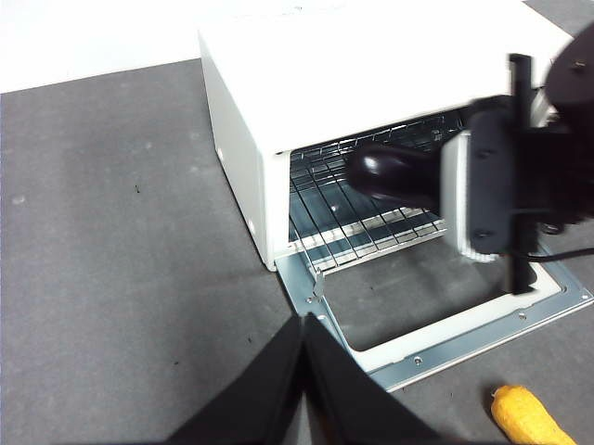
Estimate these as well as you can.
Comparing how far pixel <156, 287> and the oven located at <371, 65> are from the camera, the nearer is the oven located at <371, 65>.
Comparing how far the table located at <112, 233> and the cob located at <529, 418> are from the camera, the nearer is the cob.
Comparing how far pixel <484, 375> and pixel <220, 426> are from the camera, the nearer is pixel <220, 426>.
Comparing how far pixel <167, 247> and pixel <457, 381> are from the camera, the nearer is pixel <457, 381>.
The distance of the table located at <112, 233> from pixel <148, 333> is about 14.3 centimetres.
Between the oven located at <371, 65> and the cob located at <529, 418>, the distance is 33.9 centimetres.
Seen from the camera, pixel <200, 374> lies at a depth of 40.9 centimetres.
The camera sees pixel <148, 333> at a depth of 43.2 centimetres.
